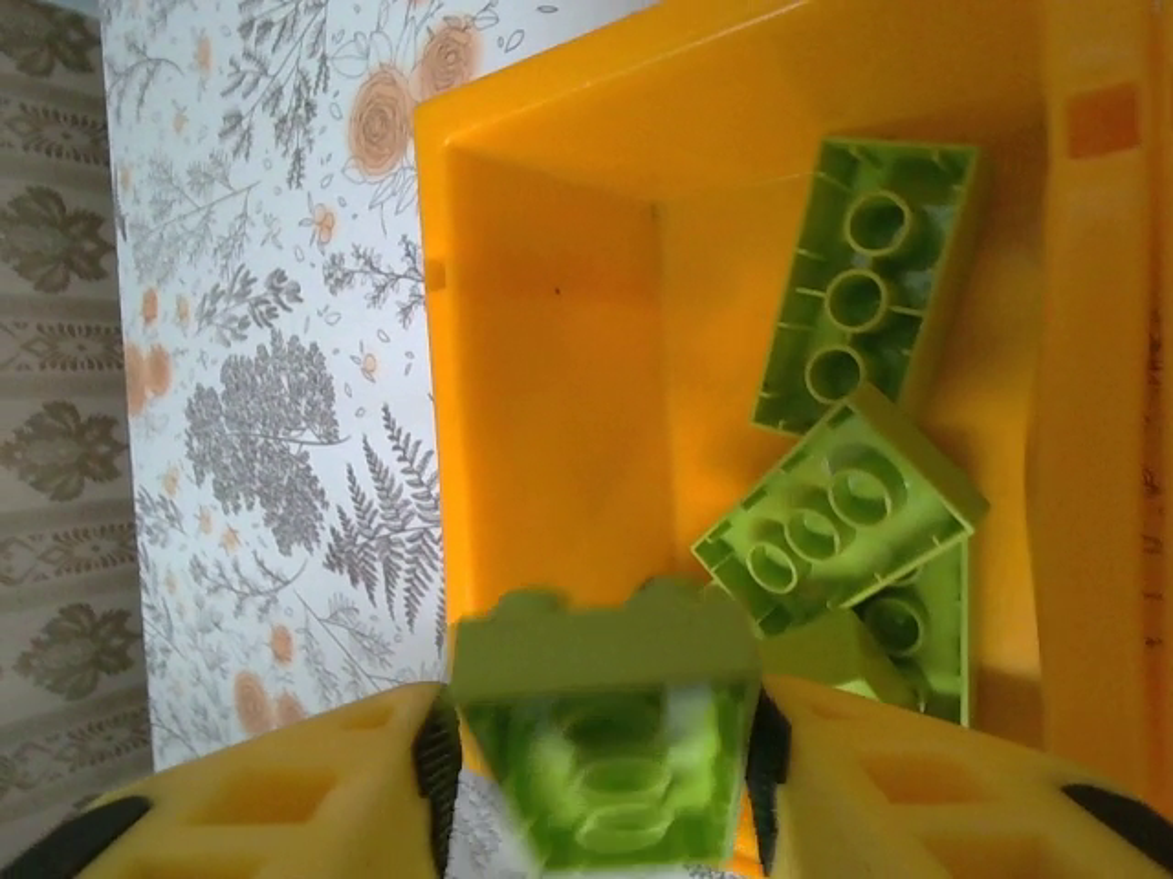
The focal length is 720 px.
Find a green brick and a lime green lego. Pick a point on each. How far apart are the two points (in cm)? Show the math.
Green brick: pixel (866, 502), depth ≈ 14.3 cm
Lime green lego: pixel (886, 238), depth ≈ 14.7 cm
Offset in the image plane ≈ 5.4 cm
Depth offset = 14.7 - 14.3 = 0.4 cm
Distance = √(offset in the image plane² + depth offset²) = √(5.4² + 0.4²) = 5.4 cm
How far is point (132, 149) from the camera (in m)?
0.422
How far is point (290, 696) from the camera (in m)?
0.358
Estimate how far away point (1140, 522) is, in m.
0.079
